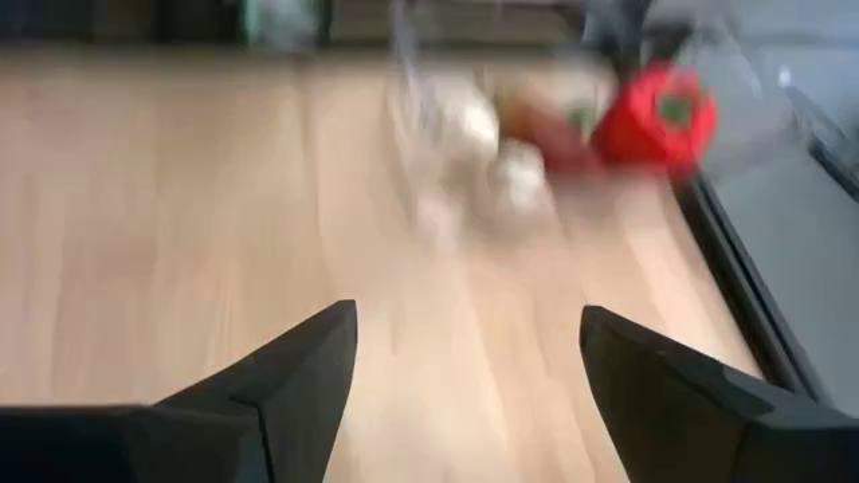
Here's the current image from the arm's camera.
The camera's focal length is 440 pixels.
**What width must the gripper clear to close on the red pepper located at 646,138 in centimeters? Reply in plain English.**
About 6.8 centimeters.

